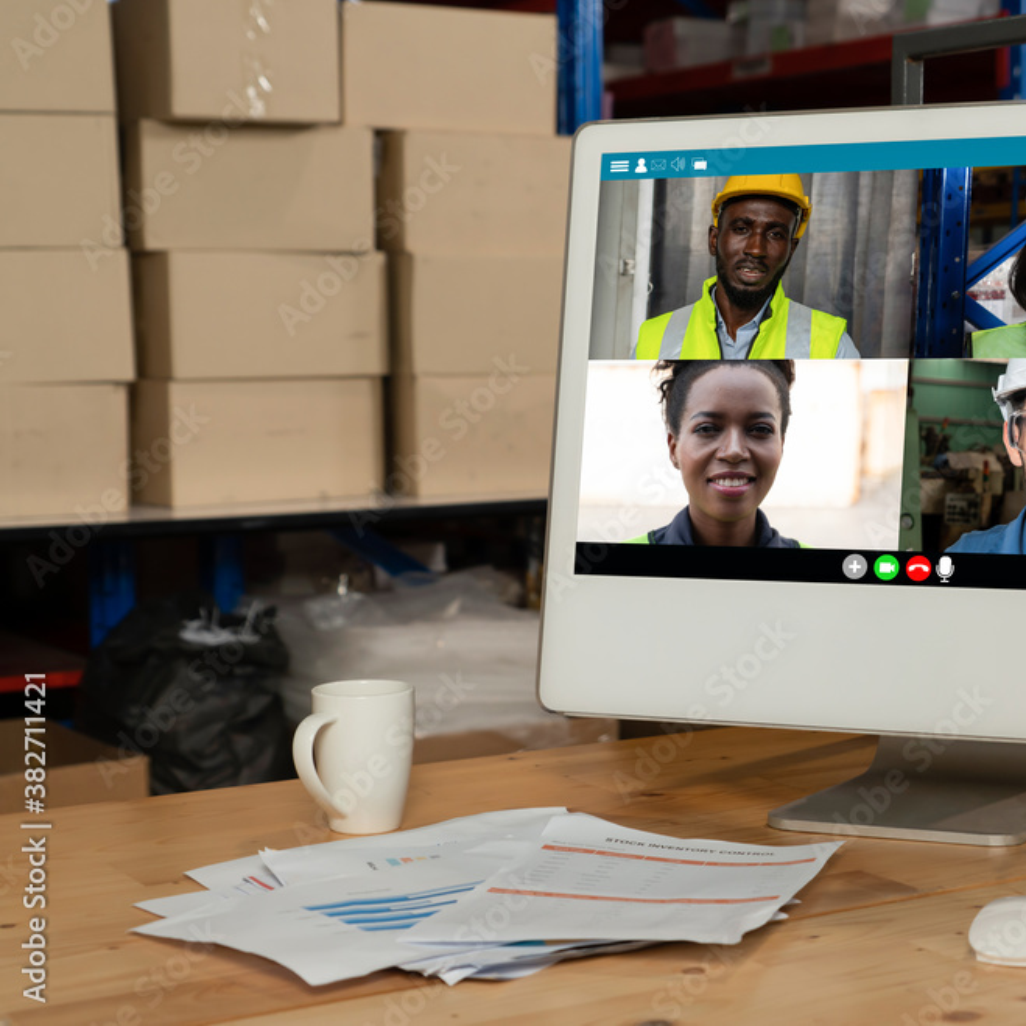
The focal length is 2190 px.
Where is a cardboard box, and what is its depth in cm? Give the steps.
Location: (260, 313)
Opposite edges: (136, 313), (385, 316)
Apparent size = √((385 - 136)² + (316 - 313)²) = 249 px
Physical size ≈ 33.6 cm
Distance = focal length · physical size / apparent size = 2190 · 33.6 / 249 = 295.5 cm
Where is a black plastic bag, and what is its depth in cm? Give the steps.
Location: (192, 695)
Opposite edges: (92, 651), (290, 740)
Apparent size = √((290 - 92)² + (740 - 651)²) = 217 px
Physical size ≈ 28.0 cm
Distance = focal length · physical size / apparent size = 2190 · 28.0 / 217 = 282.6 cm
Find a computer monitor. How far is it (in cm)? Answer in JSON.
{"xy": [938, 446], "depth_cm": 150.5}
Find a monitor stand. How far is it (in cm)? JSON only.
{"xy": [936, 793], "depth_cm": 158.8}
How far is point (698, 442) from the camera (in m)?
1.556
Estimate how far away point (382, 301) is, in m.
3.088
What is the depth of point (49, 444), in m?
2.828
